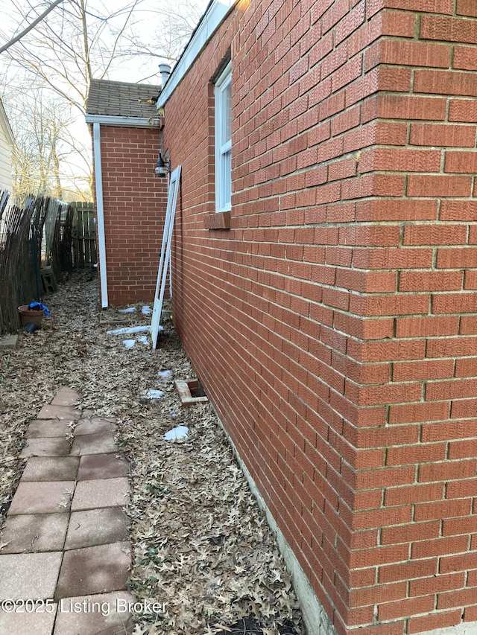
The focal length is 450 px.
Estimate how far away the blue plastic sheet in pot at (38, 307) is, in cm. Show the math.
Opposite edges: (28, 305), (50, 313)
True size: about 38.7 cm
Size in the image = sqrt((50 - 28)^2 + (313 - 305)^2) = 23 px
Depth = focal length * true size / size in the image = 450 * 38.7 / 23 = 757.2 cm
